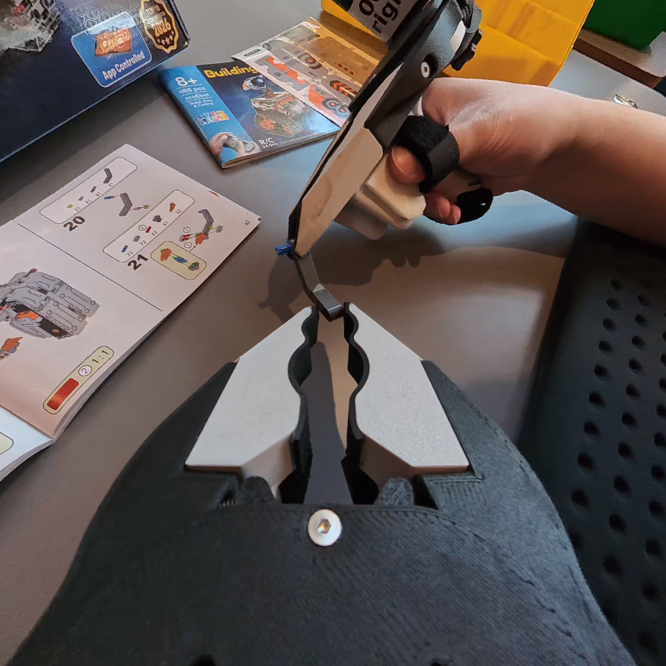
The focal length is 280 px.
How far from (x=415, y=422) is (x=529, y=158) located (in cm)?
20.0

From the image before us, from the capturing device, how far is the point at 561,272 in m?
0.248

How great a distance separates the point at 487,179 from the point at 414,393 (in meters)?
0.189

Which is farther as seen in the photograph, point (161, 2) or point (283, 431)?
point (161, 2)

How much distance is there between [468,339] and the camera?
208 mm

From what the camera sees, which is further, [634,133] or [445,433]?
[634,133]

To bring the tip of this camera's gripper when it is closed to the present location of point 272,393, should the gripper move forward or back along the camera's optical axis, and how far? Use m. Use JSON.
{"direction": "back", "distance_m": 0.069}

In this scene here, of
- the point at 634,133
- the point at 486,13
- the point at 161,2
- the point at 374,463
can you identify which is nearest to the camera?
the point at 374,463

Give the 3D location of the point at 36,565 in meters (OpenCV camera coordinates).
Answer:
(-0.136, 0.107, 0.128)

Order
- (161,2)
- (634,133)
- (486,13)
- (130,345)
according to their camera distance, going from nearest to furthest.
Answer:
1. (130,345)
2. (634,133)
3. (161,2)
4. (486,13)

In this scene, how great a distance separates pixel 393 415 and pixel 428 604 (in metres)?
0.039

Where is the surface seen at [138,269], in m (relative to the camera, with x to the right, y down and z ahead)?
(-0.129, -0.042, 0.185)

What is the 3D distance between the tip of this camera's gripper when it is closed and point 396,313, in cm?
7.3

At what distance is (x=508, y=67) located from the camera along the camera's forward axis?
0.298m

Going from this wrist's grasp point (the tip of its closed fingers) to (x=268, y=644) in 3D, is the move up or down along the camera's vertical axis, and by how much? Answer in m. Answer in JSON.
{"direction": "down", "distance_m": 0.057}

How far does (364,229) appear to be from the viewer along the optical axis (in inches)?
7.31

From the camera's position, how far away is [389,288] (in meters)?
0.214

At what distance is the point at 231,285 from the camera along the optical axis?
194 millimetres

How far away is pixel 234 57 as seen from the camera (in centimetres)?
28.4

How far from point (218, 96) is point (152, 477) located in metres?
0.321

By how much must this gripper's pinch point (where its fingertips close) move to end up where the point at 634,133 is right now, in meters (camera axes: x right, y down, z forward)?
(0.198, -0.116, 0.030)

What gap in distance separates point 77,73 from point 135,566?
0.977 feet

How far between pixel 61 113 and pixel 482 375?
0.344m

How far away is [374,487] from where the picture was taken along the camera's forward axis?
0.530 ft

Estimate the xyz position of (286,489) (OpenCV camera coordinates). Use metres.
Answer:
(-0.026, 0.086, 0.154)

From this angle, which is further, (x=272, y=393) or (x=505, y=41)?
(x=505, y=41)

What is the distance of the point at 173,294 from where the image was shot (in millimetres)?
182
